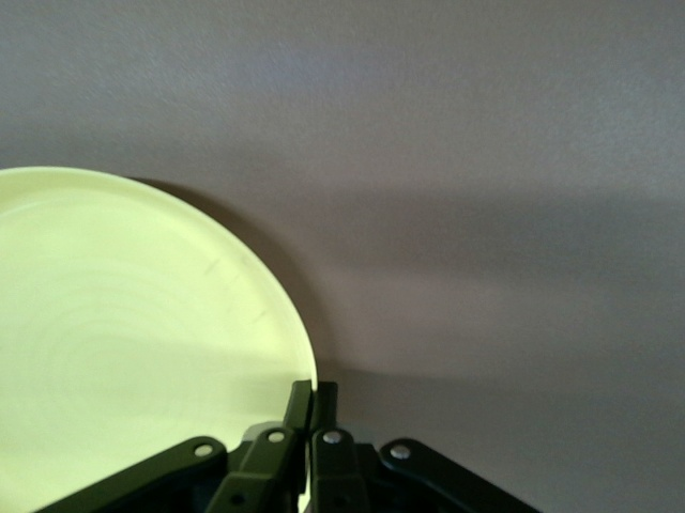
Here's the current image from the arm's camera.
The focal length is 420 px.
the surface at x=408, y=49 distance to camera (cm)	14
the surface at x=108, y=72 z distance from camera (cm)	14
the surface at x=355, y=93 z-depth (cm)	14
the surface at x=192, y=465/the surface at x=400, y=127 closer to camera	surface at x=192, y=465
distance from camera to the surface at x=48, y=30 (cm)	14
